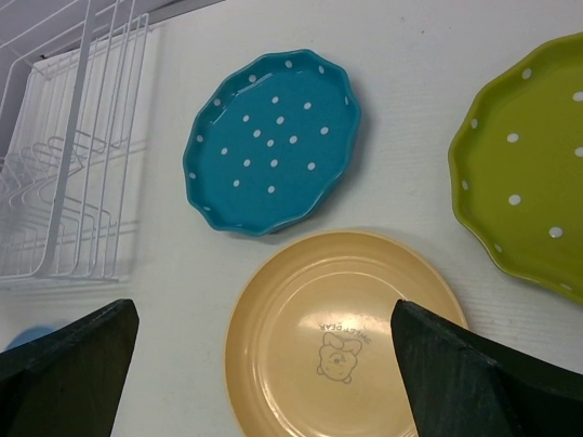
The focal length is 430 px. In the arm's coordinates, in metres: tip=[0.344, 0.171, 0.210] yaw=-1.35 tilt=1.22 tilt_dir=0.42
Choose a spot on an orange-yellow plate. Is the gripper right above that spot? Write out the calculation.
Orange-yellow plate: at (316, 388)
Spot straight below the gripper: (401, 350)
Offset right in the image ≈ -0.072 m
Offset up in the image ≈ -0.027 m
Image right, in the arm's axes = (cos(yaw), sin(yaw)) = (cos(-1.35), sin(-1.35)) = (0.219, -0.976)
Image up, in the arm's axes = (-sin(yaw), cos(yaw)) = (0.976, 0.219)
Move = offset right × image right + offset up × image up = -0.072 × (0.219, -0.976) + (-0.027) × (0.976, 0.219) = (-0.042, 0.064) m
Target = tip + move = (0.344, 0.171) + (-0.042, 0.064) = (0.302, 0.235) m
Length of the move = √((-0.042)² + 0.064²) = 0.077 m
Lined up (within 0.02 m)? 0.077 ≥ 0.02, so no
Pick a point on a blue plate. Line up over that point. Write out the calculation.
Blue plate: at (273, 136)
Spot straight below the gripper: (401, 350)
Offset right in the image ≈ -0.103 m
Offset up in the image ≈ 0.213 m
Image right, in the arm's axes = (cos(yaw), sin(yaw)) = (cos(-1.35), sin(-1.35)) = (0.219, -0.976)
Image up, in the arm's axes = (-sin(yaw), cos(yaw)) = (0.976, 0.219)
Move = offset right × image right + offset up × image up = -0.103 × (0.219, -0.976) + 0.213 × (0.976, 0.219) = (0.185, 0.147) m
Target = tip + move = (0.344, 0.171) + (0.185, 0.147) = (0.529, 0.318) m
Length of the move = √(0.185² + 0.147²) = 0.236 m
Lined up before the move (within 0.02 m)? 0.236 ≥ 0.02, so no
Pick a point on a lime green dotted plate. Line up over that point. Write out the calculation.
Lime green dotted plate: at (530, 148)
Spot straight below the gripper: (401, 350)
Offset right in the image ≈ 0.107 m
Offset up in the image ≈ 0.136 m
Image right, in the arm's axes = (cos(yaw), sin(yaw)) = (cos(-1.35), sin(-1.35)) = (0.219, -0.976)
Image up, in the arm's axes = (-sin(yaw), cos(yaw)) = (0.976, 0.219)
Move = offset right × image right + offset up × image up = 0.107 × (0.219, -0.976) + 0.136 × (0.976, 0.219) = (0.156, -0.075) m
Target = tip + move = (0.344, 0.171) + (0.156, -0.075) = (0.500, 0.096) m
Length of the move = √(0.156² + (-0.075)²) = 0.173 m
Lined up before the move (within 0.02 m)? 0.173 ≥ 0.02, so no
